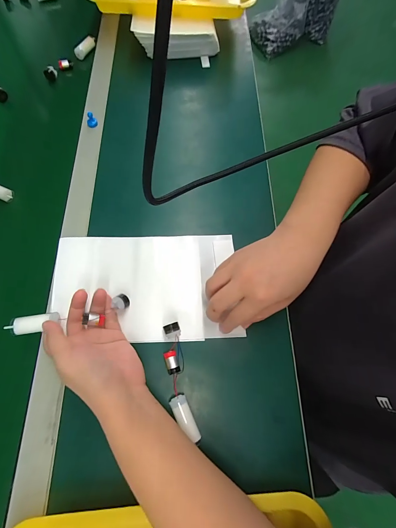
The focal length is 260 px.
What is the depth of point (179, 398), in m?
0.310
